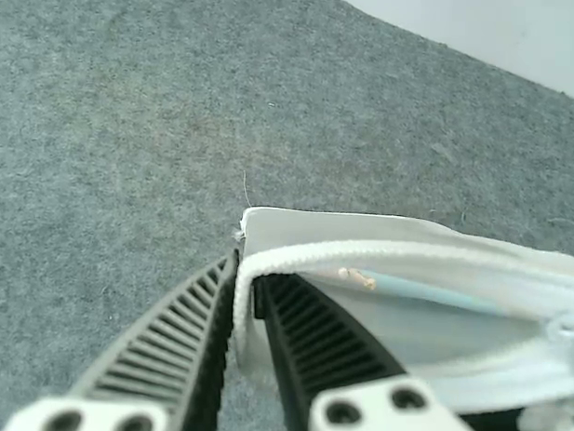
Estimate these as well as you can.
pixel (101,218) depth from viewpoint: 0.283m
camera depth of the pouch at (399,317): 0.161m
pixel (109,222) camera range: 0.283m
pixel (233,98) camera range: 0.329m
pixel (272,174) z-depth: 0.308m
